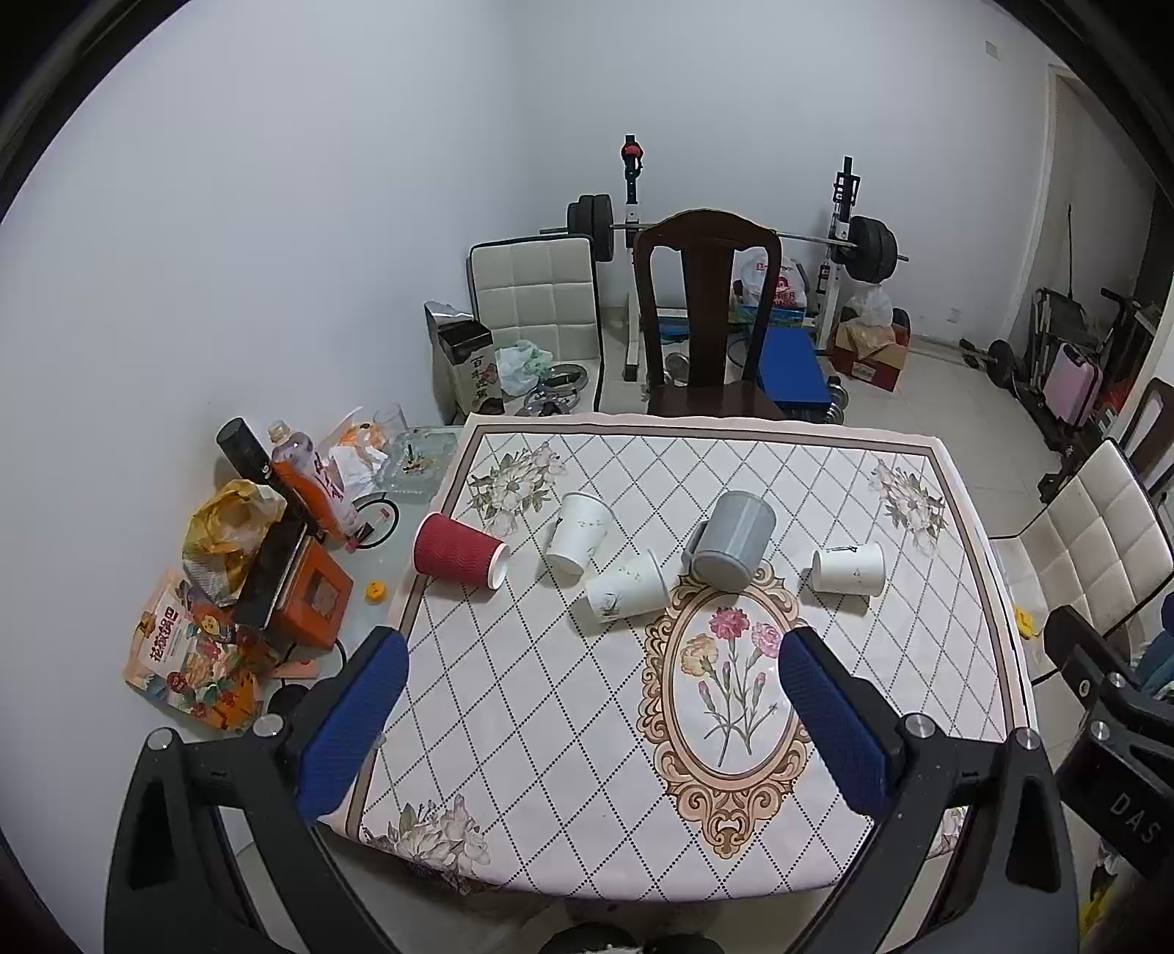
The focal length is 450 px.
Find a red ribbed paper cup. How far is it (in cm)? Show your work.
Position in the image: (446, 551)
Opposite edges: (454, 580), (467, 526)
Size in the image = sqrt((467 - 454)^2 + (580 - 526)^2) = 56 px
Real size: about 7.1 cm
Depth = focal length * real size / size in the image = 450 * 7.1 / 56 = 57.1 cm
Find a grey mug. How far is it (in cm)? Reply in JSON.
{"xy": [723, 551], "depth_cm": 49.7}
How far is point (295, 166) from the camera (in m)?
0.491
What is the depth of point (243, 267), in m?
0.467
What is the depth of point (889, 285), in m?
1.949
